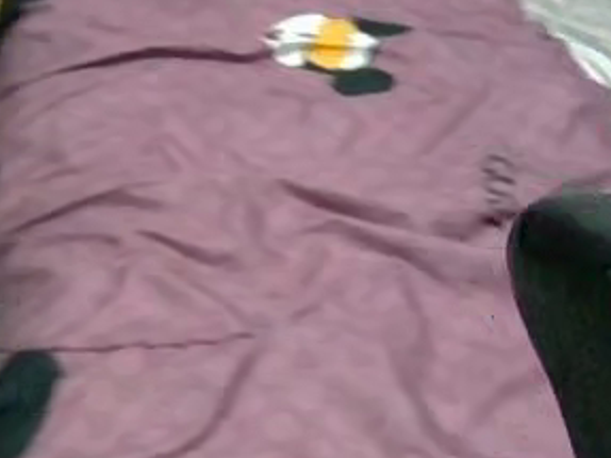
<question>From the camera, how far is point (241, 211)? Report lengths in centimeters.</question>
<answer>56.6</answer>
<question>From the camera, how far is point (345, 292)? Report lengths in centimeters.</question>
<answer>53.0</answer>
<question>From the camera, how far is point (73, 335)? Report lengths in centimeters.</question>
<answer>48.7</answer>
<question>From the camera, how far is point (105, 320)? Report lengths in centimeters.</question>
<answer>49.5</answer>
